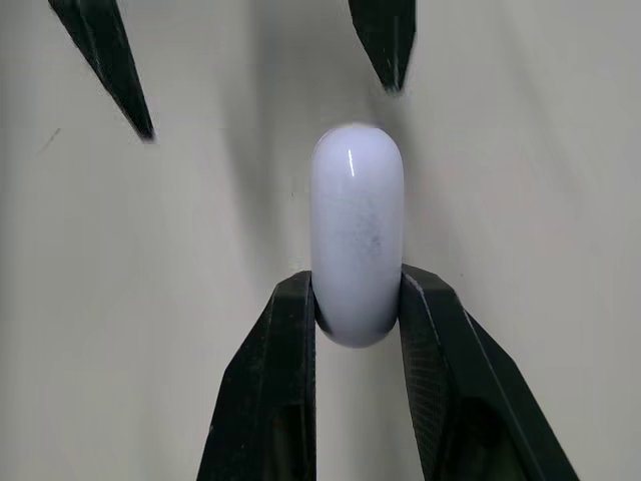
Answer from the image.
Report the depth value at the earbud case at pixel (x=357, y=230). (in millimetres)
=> About 77 millimetres from the camera.
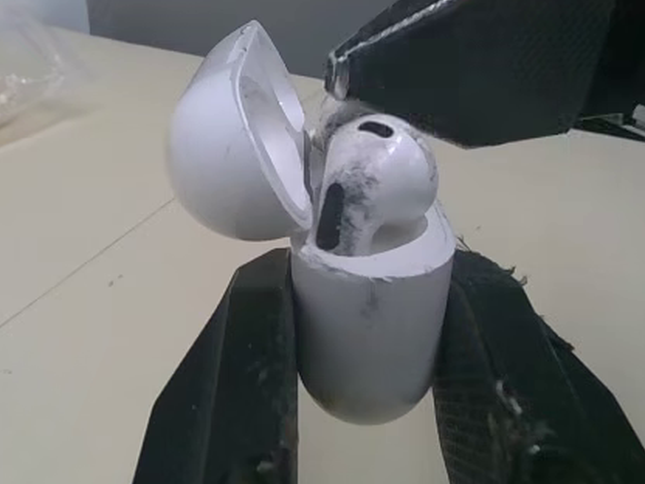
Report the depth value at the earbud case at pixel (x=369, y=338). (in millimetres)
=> About 72 millimetres from the camera.
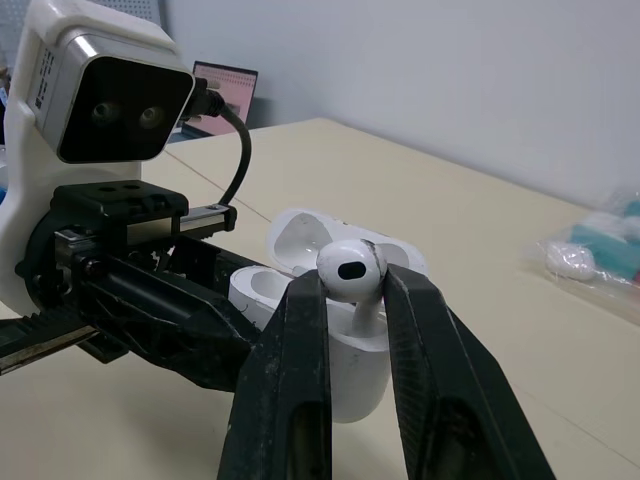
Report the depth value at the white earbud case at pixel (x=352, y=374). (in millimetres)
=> About 98 millimetres from the camera.
